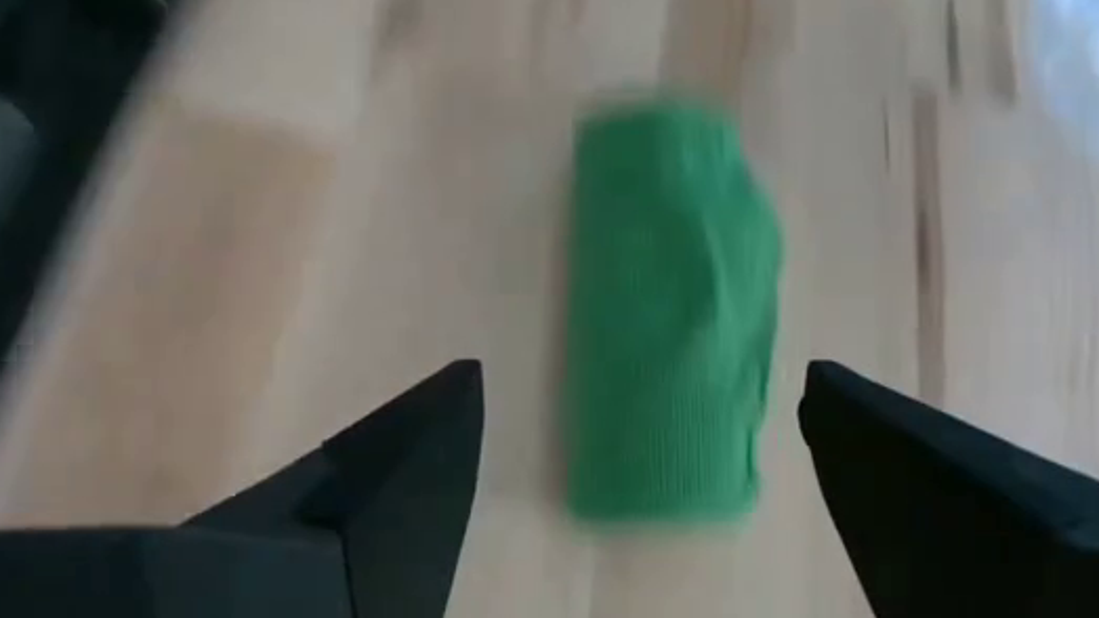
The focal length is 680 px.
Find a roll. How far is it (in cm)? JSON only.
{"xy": [671, 341], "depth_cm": 14.0}
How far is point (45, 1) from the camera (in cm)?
18.3
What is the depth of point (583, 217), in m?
0.159
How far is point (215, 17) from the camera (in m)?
0.196
